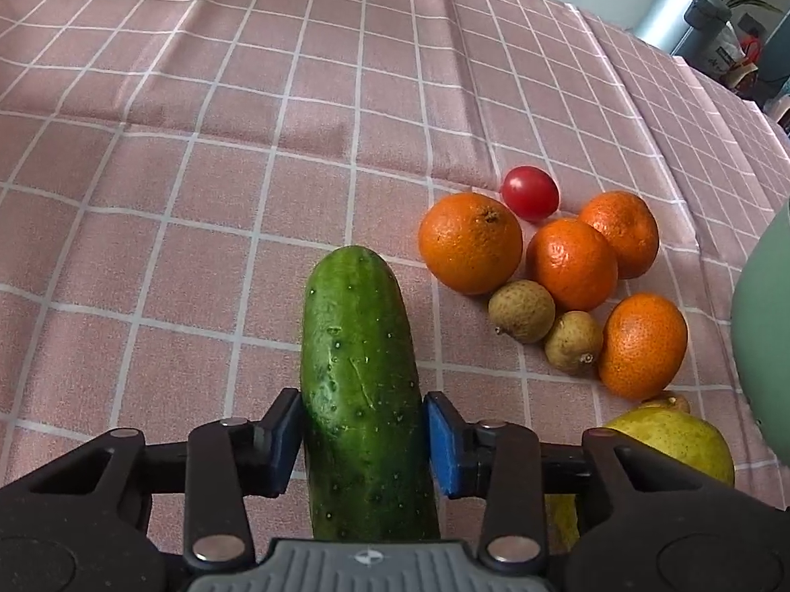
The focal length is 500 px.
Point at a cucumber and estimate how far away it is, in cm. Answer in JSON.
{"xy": [367, 445], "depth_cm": 12.4}
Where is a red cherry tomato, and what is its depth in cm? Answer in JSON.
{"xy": [527, 190], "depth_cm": 23.3}
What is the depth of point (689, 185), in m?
0.327
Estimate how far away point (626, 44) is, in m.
0.450
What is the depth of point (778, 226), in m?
0.208
